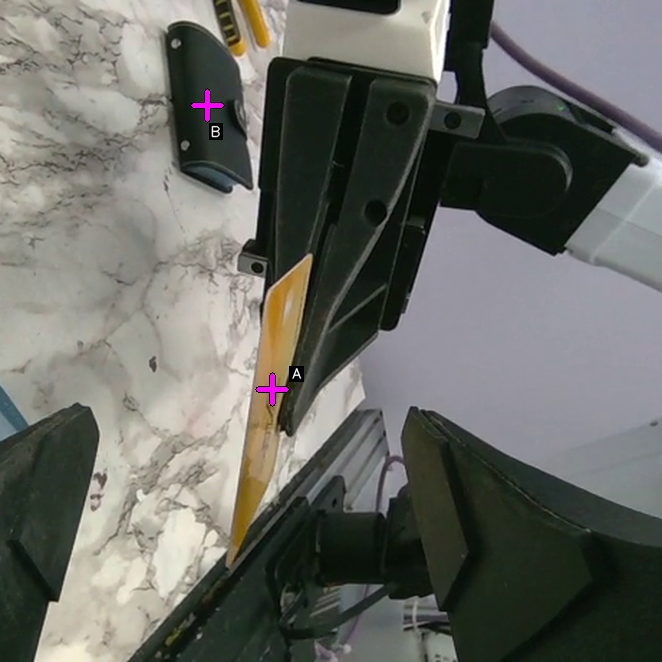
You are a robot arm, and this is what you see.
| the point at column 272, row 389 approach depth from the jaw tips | 25 mm. |
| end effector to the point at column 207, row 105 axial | 307 mm. |
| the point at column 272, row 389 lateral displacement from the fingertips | Right: 6 mm. |
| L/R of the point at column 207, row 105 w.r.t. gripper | Left. |
